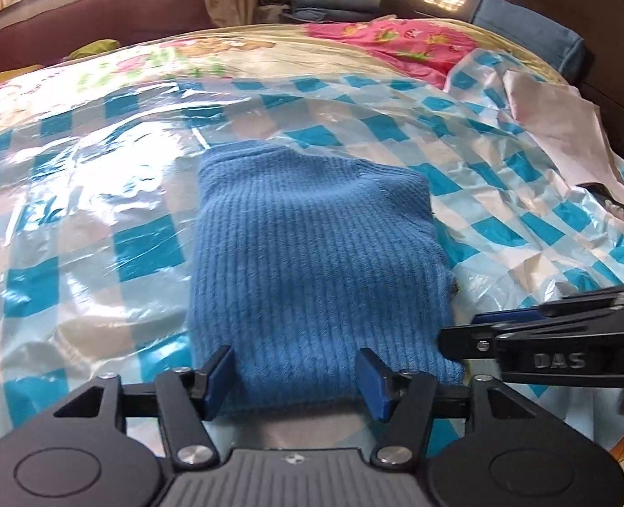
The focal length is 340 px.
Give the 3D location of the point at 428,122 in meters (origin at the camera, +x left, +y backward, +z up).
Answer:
(-0.177, -0.468, 0.201)

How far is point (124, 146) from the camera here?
0.359 m

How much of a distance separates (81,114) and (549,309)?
1.967 feet

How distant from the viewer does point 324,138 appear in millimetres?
401

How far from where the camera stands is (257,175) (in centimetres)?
27.5

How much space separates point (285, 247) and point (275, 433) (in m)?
0.109

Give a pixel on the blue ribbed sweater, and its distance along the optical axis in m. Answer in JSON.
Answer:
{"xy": [314, 269], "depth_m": 0.202}

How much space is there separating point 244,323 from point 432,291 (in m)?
0.110

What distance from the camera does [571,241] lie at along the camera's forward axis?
1.089 ft

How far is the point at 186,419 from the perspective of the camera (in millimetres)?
69

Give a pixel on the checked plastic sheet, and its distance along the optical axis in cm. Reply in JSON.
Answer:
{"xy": [64, 241], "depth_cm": 24.6}

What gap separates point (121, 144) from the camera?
362 millimetres

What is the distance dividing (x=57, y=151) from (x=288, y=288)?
1.312 feet

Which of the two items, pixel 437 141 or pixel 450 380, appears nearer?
pixel 450 380

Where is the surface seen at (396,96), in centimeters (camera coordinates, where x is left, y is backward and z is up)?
(-15.3, -54.9, 28.2)

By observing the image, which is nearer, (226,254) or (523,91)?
(226,254)

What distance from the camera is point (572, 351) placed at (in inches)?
3.87

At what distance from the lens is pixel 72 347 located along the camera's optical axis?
18.4cm

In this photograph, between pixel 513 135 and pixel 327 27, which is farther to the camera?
pixel 327 27
